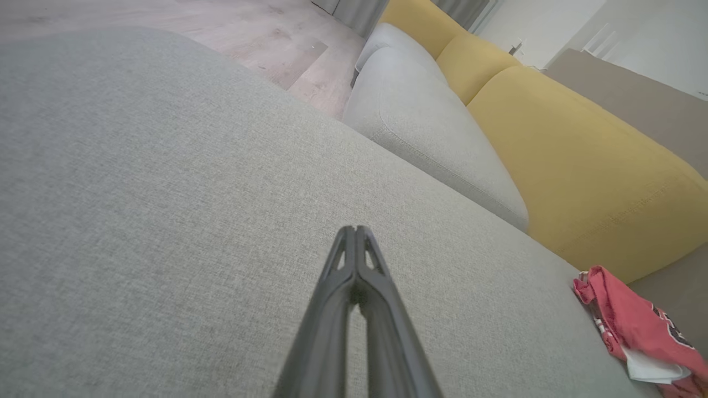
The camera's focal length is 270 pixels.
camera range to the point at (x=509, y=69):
137.4 centimetres
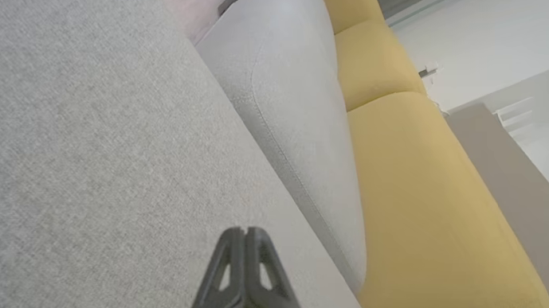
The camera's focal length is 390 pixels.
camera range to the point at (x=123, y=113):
22.8 centimetres
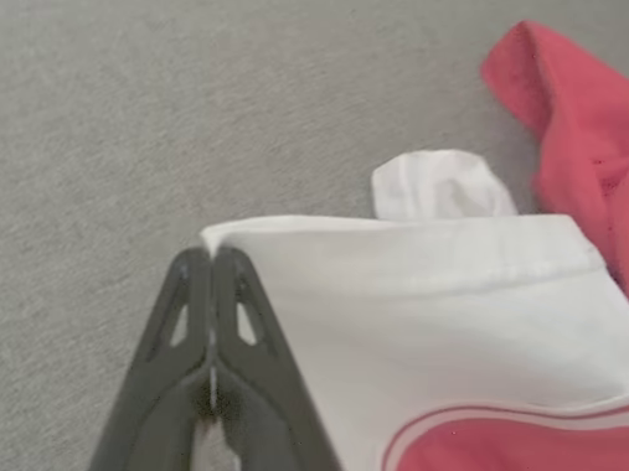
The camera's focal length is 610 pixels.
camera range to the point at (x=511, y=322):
15.7 centimetres
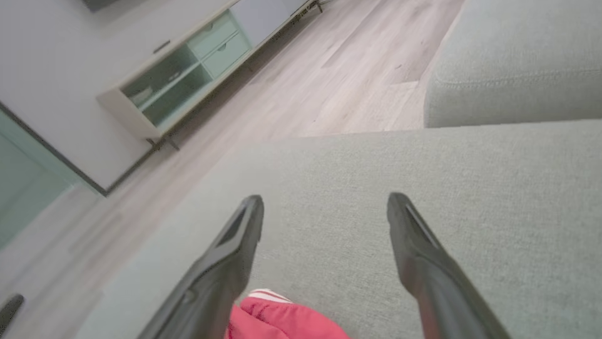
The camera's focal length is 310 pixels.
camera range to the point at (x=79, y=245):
171.8 centimetres
